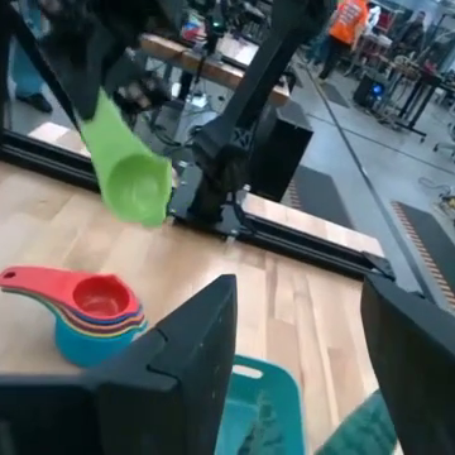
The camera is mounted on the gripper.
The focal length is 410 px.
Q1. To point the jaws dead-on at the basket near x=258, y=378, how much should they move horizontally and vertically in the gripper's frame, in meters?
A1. 0.017 m to the left, 0.254 m down

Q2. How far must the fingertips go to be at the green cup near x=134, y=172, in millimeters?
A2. 219 mm

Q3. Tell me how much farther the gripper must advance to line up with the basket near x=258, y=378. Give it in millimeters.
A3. 257 mm

